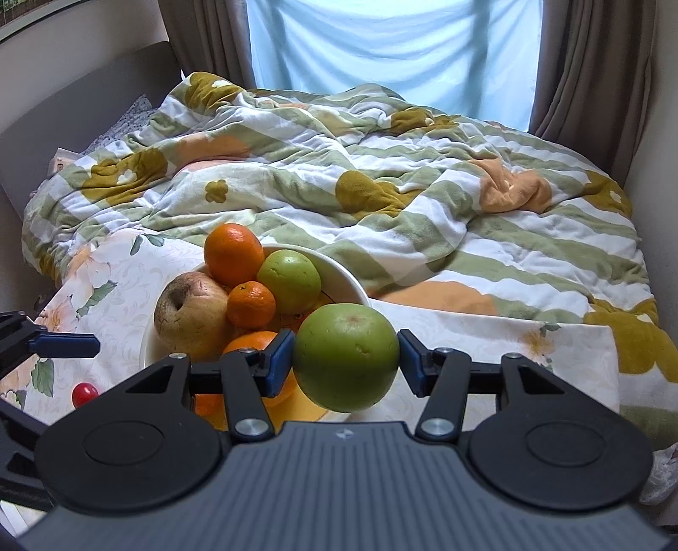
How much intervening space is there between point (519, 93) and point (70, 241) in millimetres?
1687

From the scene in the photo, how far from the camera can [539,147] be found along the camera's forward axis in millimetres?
835

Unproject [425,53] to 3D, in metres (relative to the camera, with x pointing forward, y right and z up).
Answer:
(1.057, 0.338, 0.844)

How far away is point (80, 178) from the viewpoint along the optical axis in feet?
2.358

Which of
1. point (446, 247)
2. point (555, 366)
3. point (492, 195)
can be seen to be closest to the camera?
point (555, 366)

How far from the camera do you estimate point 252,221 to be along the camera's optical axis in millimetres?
663

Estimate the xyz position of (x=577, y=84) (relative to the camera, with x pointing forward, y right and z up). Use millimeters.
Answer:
(738, 816, 613)

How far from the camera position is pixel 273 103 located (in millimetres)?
915

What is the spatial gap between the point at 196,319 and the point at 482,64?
4.346 feet

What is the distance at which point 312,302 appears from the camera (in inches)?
10.25

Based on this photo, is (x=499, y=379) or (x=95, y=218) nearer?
(x=499, y=379)

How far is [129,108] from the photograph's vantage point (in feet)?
3.511

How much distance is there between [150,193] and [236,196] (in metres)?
0.350

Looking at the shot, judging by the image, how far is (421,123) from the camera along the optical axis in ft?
3.008

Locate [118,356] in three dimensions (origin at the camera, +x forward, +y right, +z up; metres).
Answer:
(0.249, -0.226, -0.096)

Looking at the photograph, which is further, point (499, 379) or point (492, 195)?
point (492, 195)

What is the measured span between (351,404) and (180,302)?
6.42 inches

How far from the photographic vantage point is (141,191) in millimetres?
812

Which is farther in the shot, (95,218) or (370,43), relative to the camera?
(370,43)

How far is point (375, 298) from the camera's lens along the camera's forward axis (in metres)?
0.485

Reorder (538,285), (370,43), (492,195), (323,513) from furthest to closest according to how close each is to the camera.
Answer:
(370,43), (492,195), (538,285), (323,513)

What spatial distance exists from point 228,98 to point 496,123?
909 millimetres
